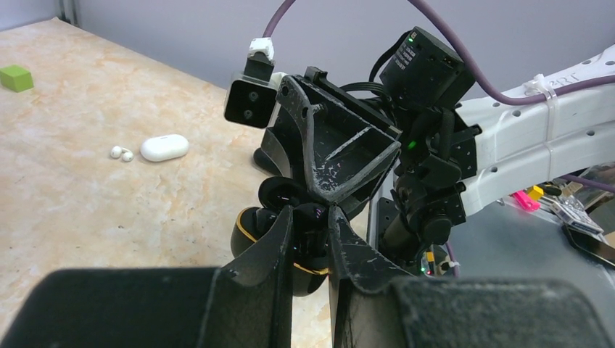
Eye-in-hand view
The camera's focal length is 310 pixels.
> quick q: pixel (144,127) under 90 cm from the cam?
yes
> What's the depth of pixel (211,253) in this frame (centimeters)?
37.7 cm
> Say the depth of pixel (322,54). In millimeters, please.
626 mm
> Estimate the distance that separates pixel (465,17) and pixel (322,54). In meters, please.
0.266 m
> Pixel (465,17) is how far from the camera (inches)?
21.8 in
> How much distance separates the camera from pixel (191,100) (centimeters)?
58.5 cm
